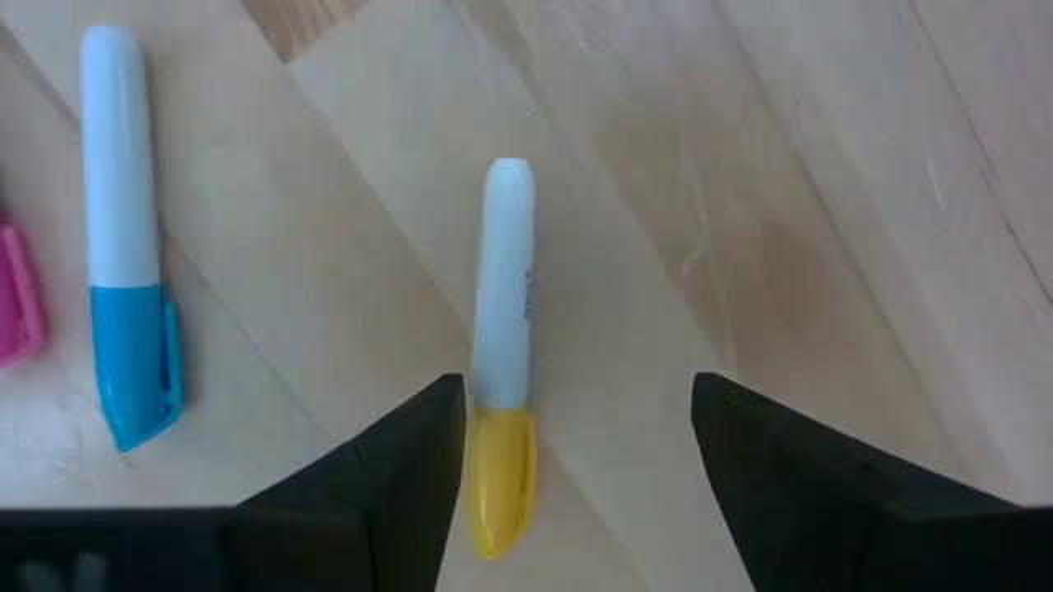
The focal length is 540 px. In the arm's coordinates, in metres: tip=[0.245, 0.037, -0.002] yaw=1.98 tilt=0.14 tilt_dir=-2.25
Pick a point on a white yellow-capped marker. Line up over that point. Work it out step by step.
White yellow-capped marker: pixel (502, 352)
Spot straight below the gripper: (579, 373)
Offset right in the picture ≈ -0.016 m
Offset up in the picture ≈ 0.007 m
Picture right, in the arm's axes = (cos(yaw), sin(yaw)) = (cos(1.98), sin(1.98)) = (-0.398, 0.917)
Picture up, in the arm's axes = (-sin(yaw), cos(yaw)) = (-0.917, -0.398)
Move = offset right × picture right + offset up × picture up = -0.016 × (-0.398, 0.917) + 0.007 × (-0.917, -0.398) = (0.000, -0.017) m
Goal = tip + move = (0.245, 0.037) + (0.000, -0.017) = (0.245, 0.020) m
Distance to move = √(0.000² + (-0.017)²) = 0.017 m
Lined up before the move (within 0.02 m)? 0.017 < 0.02, so yes
